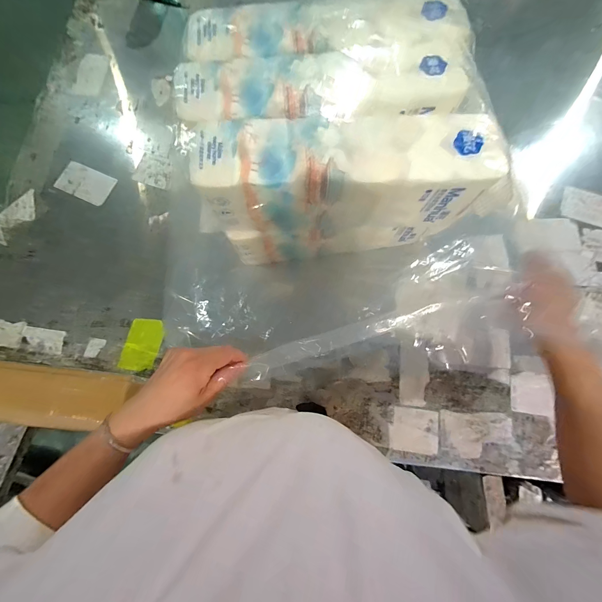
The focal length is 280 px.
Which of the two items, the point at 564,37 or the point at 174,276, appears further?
the point at 564,37

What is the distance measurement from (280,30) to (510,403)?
2.334 ft

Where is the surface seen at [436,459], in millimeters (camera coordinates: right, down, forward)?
(242, 283, 499)

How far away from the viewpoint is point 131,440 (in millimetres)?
276

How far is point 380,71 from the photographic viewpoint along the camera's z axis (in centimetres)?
36.8

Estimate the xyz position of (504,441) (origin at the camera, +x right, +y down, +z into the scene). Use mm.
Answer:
(368, 253, 505)

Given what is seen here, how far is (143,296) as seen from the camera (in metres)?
0.57

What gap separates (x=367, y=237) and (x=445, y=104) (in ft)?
0.72

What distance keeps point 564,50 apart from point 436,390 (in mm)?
886

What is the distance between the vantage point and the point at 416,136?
1.106ft

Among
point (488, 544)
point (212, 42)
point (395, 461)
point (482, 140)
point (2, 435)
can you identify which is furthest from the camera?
point (2, 435)

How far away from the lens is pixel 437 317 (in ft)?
1.82

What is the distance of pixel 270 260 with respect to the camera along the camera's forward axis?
21.97 inches

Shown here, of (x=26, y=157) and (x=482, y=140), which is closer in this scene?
(x=482, y=140)

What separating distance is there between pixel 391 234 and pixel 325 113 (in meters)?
0.25

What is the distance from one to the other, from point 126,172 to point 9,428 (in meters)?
0.82

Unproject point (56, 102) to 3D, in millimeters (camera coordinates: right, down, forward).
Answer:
(-593, -482, 677)

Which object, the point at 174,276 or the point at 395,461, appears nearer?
the point at 395,461

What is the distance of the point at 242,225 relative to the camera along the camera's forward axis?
0.43 meters

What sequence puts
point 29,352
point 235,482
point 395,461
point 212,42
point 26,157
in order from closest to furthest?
1. point 235,482
2. point 212,42
3. point 395,461
4. point 29,352
5. point 26,157

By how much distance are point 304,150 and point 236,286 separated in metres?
0.32

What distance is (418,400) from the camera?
1.710ft

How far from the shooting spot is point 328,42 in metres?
0.38
